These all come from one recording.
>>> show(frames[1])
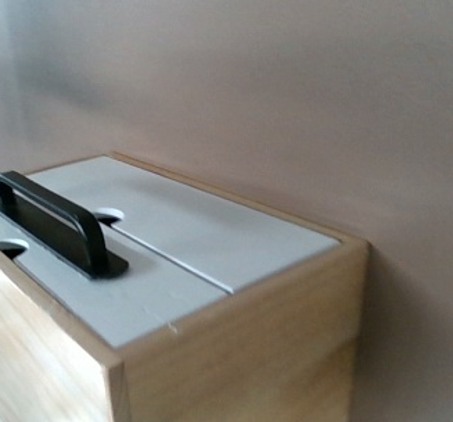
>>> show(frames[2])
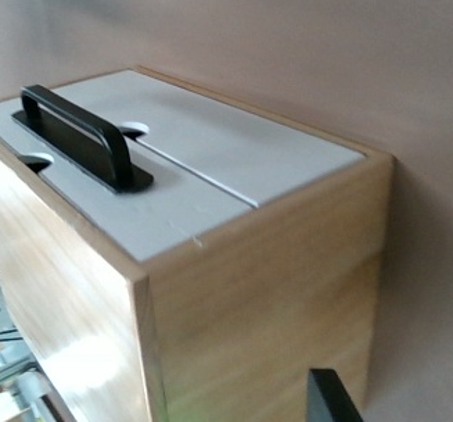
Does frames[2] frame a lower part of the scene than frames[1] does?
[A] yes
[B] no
[A] yes
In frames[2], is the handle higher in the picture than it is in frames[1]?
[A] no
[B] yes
[B] yes
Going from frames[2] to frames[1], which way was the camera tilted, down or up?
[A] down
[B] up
[B] up
